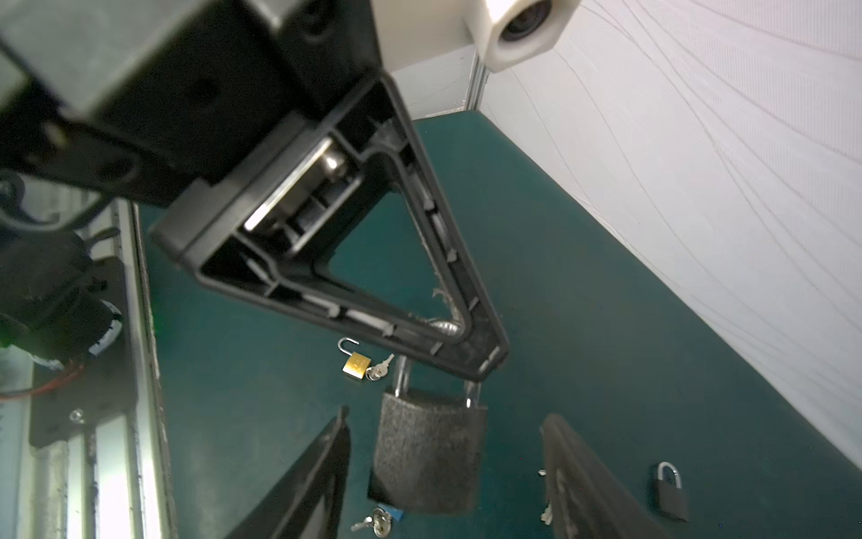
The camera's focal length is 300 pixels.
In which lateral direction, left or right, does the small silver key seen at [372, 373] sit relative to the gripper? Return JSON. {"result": "left"}
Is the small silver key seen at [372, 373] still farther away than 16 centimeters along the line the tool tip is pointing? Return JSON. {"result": true}
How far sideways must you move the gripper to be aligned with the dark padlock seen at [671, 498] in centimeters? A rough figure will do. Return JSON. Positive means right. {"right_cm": 25}
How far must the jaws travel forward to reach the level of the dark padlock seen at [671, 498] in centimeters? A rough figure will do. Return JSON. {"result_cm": 13}
